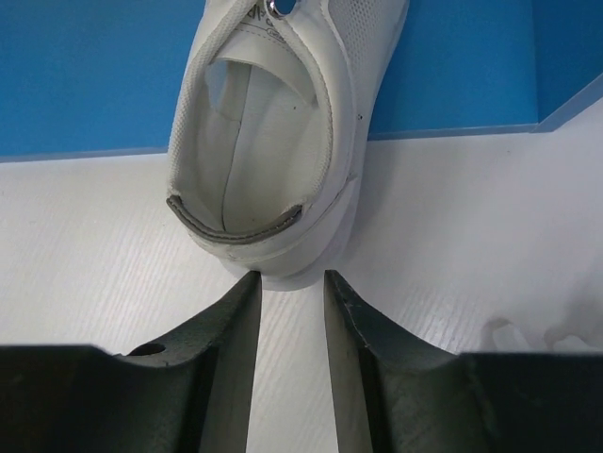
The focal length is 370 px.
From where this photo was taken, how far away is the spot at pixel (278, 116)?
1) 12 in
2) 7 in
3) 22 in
2
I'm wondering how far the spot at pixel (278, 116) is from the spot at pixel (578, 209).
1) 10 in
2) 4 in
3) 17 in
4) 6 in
4
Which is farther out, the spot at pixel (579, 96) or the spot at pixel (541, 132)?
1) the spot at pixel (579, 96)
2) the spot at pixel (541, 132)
2
